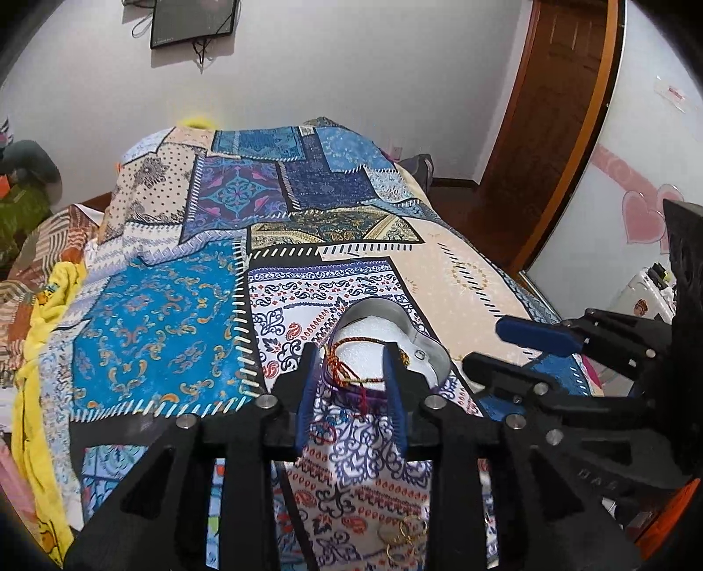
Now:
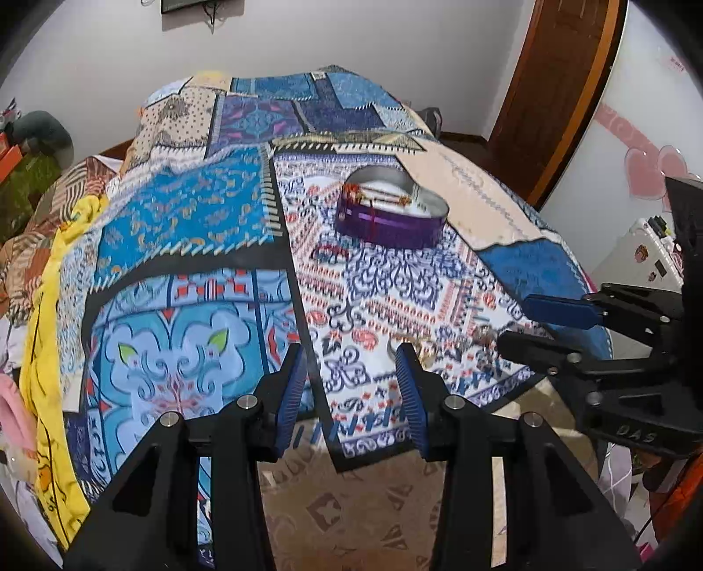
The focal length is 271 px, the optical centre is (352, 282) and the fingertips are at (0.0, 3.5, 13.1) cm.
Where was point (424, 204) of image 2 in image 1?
[423, 352]
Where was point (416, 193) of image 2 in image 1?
[414, 334]
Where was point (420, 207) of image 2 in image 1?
[418, 354]
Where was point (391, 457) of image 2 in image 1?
out of view
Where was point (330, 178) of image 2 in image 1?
[314, 308]
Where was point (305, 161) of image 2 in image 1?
[285, 280]
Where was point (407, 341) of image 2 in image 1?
[396, 522]
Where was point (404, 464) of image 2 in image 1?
out of view
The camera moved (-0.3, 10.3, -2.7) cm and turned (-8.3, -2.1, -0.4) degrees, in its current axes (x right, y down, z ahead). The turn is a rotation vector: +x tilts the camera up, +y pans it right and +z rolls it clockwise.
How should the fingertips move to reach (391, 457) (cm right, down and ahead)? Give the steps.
Same point in image 1: out of view, so can't triangulate
Estimated depth ~ 11.7 cm
Right of the camera ~ 2.0 cm
Down from the camera ~ 8.9 cm
From the fingertips = (right, down, depth) - fingertips = (2.0, 8.9, 11.7) - (0.0, 3.5, 13.1) = (2.0, 5.4, -1.4) cm
Between the fingers? no
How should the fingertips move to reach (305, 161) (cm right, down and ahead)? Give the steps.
Same point in image 1: (285, 280)
Lens distortion: too large to triangulate
Estimated depth ~ 29.7 cm
Right of the camera ~ -5.6 cm
Down from the camera ~ -14.5 cm
From the fingertips = (right, down, depth) - fingertips = (-5.6, -14.5, 29.7) - (0.0, 3.5, 13.1) = (-5.6, -18.0, 16.6) cm
Between the fingers? no
